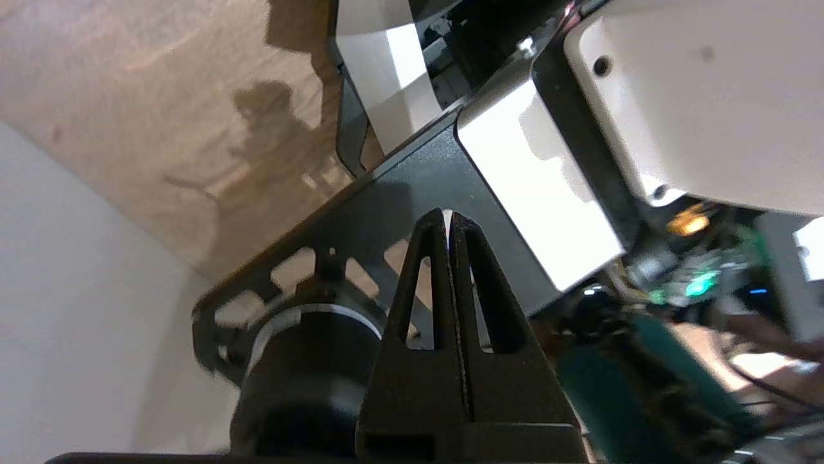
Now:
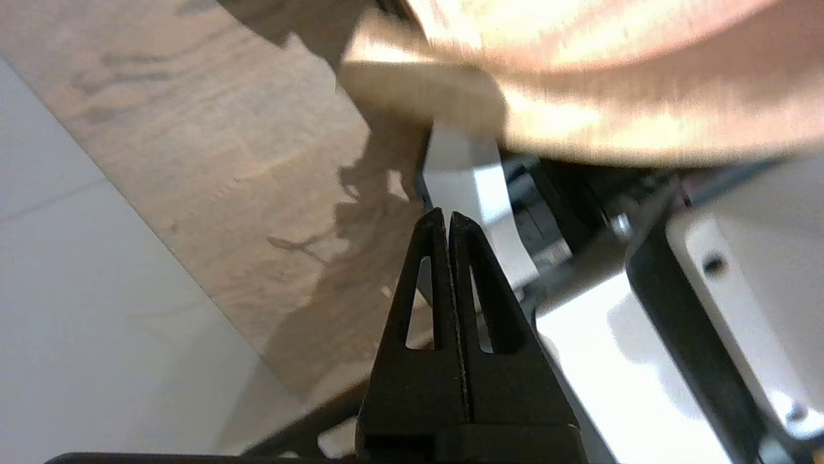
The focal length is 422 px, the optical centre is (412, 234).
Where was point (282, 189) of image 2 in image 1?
[180, 81]
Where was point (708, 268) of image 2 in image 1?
[597, 71]
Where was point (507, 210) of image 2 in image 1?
[424, 73]
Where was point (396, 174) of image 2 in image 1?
[306, 56]
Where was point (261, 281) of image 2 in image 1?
[176, 187]
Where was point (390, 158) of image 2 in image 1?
[297, 38]
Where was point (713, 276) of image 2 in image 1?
[601, 76]
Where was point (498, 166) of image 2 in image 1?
[411, 27]
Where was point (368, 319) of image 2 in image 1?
[296, 214]
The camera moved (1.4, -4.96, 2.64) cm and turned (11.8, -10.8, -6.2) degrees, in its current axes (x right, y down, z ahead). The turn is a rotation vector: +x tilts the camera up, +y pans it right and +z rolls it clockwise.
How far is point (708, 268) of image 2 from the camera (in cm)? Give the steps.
Match in image 1: (597, 71)
Lens distortion: small
Corrected for the turn = (597, 71) rotated by (-11.8, 10.8, 6.2) degrees = (701, 179)
Shift in y = 179 - 268 = -89 px
Pixels from centre = 179 - 234 = -55 px
Depth = (focal length * move down - pixels from centre * move ahead) / shift = (422 * (-4.96) - (-55) * 2.64) / (-89) = (-2093.12 - (-145.2)) / (-89) = -1947.92 / (-89) = 21.9 cm
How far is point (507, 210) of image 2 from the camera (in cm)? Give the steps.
Match in image 1: (424, 73)
Lens distortion: small
Corrected for the turn = (424, 73) rotated by (-11.8, 10.8, 6.2) degrees = (515, 170)
Shift in y = 170 - 210 = -40 px
Pixels from centre = 170 - 234 = -64 px
Depth = (focal length * move down - pixels from centre * move ahead) / shift = (422 * (-4.96) - (-64) * 2.64) / (-40) = (-2093.12 - (-168.96)) / (-40) = -1924.16 / (-40) = 48.1 cm
